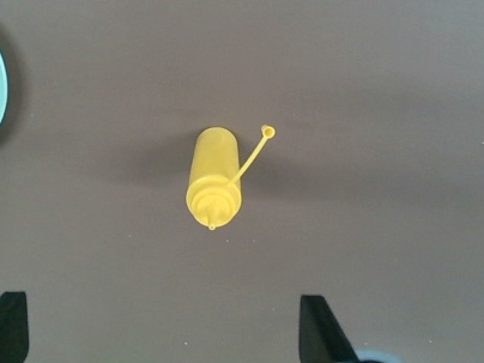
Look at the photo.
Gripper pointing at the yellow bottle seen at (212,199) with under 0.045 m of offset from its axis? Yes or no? Yes.
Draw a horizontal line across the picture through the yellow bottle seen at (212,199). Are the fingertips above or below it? Below.
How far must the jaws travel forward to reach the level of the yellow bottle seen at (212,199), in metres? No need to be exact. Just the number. 0.22
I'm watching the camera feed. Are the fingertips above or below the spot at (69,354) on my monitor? Above.
